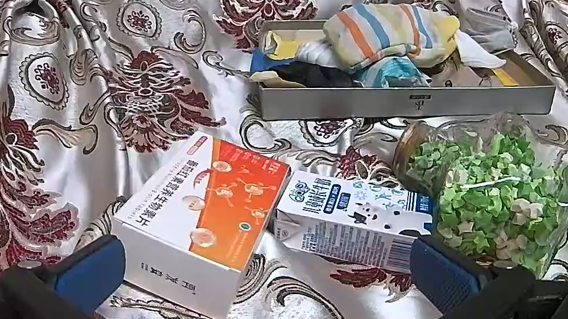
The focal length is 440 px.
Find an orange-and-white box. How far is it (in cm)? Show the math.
Pixel: (204, 216)
Opposite edges: (138, 192), (258, 246)
Span in pixels = sqrt((258 - 138)^2 + (246 - 192)^2) = 132 px
True span: about 7.4 cm
Distance from the camera = focal length * true span / span in pixels = 440 * 7.4 / 132 = 24.7 cm
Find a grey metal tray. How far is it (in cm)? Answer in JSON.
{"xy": [405, 102], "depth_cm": 43.7}
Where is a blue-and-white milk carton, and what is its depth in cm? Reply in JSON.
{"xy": [351, 219], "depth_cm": 29.1}
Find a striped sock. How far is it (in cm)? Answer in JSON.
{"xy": [387, 34], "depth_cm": 46.6}
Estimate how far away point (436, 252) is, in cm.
12.2
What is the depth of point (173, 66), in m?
0.491
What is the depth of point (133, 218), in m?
0.225
